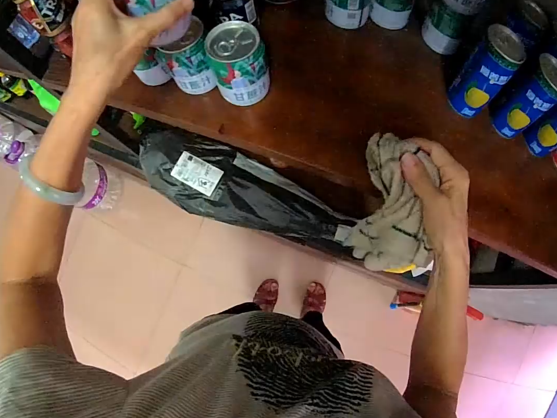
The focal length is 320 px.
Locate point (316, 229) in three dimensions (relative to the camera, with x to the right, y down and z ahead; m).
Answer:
(0.096, 0.052, 0.802)

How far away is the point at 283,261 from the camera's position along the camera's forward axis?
4.415ft

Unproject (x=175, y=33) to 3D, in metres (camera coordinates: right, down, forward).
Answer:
(-0.095, -0.170, 0.264)

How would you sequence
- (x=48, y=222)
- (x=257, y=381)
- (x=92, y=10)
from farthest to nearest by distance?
(x=257, y=381) → (x=48, y=222) → (x=92, y=10)

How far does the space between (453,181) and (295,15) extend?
32.3cm

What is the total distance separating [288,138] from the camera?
15.96 inches

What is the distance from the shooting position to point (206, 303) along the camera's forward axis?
4.152 ft

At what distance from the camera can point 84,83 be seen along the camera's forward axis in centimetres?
19.0

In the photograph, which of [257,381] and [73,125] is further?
[257,381]

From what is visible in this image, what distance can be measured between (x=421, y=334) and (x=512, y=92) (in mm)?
320

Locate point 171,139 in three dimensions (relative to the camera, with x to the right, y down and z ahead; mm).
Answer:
(-296, -195, 846)

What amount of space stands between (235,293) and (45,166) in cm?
114.6

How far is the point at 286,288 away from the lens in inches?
51.53

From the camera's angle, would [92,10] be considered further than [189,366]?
No

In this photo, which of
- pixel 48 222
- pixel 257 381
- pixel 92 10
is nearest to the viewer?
pixel 92 10

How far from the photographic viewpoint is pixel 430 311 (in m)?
0.33

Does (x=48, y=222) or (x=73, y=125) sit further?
(x=48, y=222)

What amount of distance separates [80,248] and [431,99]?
61.89 inches

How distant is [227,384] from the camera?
0.776ft

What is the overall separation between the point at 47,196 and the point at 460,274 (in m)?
0.40

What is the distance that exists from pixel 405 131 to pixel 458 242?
17.7cm

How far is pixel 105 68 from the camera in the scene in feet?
0.63

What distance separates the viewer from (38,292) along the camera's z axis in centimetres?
22.8
